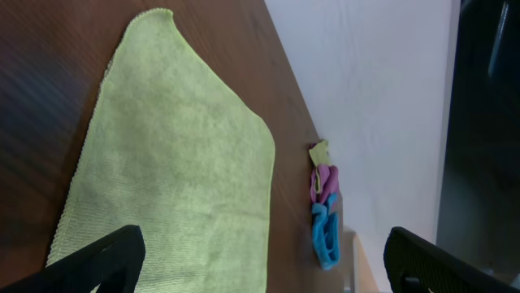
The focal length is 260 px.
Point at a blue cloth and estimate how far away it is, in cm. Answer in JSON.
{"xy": [326, 237], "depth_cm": 70.9}
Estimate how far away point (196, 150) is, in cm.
28.9
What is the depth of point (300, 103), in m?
0.700
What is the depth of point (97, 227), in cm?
18.1
